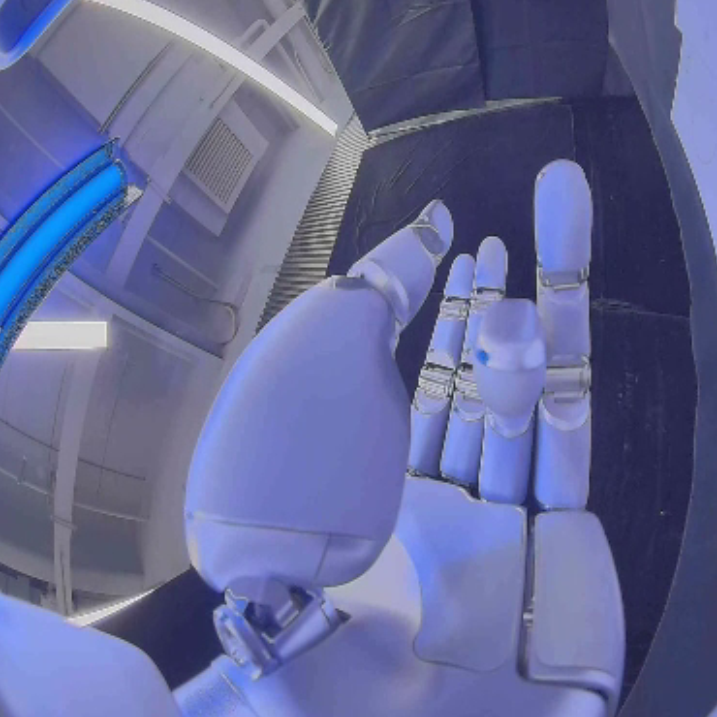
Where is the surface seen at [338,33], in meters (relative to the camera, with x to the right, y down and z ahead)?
(-0.130, -1.138, 0.809)

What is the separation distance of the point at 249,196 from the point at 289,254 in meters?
0.757

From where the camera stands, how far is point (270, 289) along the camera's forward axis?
1337 millimetres

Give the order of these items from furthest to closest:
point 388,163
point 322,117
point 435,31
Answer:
point 322,117
point 388,163
point 435,31

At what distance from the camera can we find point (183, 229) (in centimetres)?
140.8

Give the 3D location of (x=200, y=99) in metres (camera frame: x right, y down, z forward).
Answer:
(-1.063, -1.271, 1.195)

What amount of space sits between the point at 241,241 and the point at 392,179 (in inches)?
45.67

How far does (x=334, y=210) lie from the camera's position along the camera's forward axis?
47.52 inches

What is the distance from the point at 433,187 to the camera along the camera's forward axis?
0.900 m

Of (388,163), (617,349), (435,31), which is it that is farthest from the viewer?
(388,163)

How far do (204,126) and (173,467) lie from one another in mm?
1686

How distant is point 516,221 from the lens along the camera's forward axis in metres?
0.683

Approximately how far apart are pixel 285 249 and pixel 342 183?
416 millimetres

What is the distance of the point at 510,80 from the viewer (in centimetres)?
74.0

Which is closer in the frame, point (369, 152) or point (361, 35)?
point (361, 35)

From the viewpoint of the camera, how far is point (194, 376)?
4.787 feet

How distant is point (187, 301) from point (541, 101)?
2.109 meters

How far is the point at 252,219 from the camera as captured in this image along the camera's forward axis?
5.635 ft

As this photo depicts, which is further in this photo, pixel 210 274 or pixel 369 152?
pixel 210 274

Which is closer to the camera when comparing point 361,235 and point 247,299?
point 361,235

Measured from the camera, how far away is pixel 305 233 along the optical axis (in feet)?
4.246

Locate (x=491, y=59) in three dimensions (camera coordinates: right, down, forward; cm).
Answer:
(53.1, -99.4, 71.0)

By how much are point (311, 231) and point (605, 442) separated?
137.2cm
